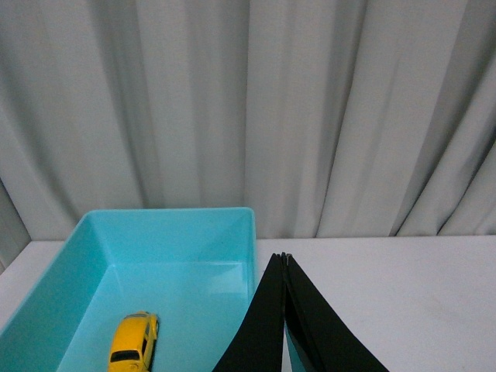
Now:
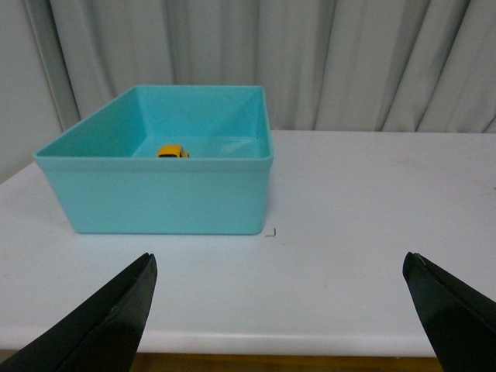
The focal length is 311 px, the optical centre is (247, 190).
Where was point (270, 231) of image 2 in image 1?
hidden
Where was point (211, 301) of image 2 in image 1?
out of view
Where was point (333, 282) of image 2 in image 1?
out of view
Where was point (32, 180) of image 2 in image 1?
out of view
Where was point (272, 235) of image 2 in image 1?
hidden
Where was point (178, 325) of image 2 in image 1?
out of view
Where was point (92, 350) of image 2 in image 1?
on the gripper
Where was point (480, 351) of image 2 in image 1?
on the gripper
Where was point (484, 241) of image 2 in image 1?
out of view
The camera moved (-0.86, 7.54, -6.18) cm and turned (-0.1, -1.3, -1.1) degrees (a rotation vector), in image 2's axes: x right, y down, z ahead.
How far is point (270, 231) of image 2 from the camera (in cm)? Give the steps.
In image 1: hidden, so can't triangulate
Estimated depth: about 37.6 cm
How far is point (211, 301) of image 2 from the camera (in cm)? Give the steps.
In image 1: out of view, so can't triangulate
Estimated depth: about 28.6 cm
